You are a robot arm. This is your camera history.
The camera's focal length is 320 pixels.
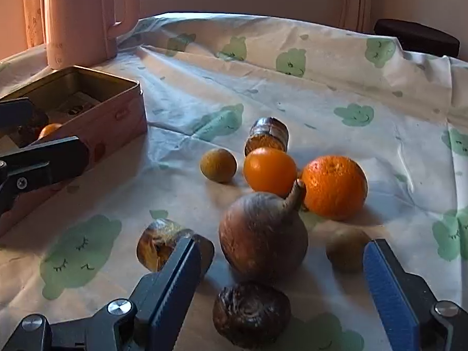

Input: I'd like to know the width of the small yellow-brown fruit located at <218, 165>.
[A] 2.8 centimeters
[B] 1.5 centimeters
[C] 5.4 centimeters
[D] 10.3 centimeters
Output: [A]
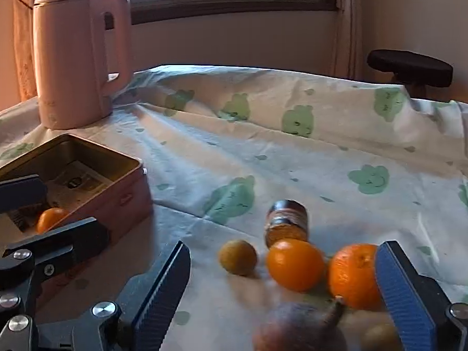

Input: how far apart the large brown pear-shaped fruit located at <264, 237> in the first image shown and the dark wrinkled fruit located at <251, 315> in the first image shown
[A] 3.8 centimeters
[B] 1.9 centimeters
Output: [A]
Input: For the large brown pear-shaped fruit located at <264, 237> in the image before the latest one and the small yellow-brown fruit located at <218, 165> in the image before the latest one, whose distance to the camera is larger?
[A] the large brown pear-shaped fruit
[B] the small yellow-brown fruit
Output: [B]
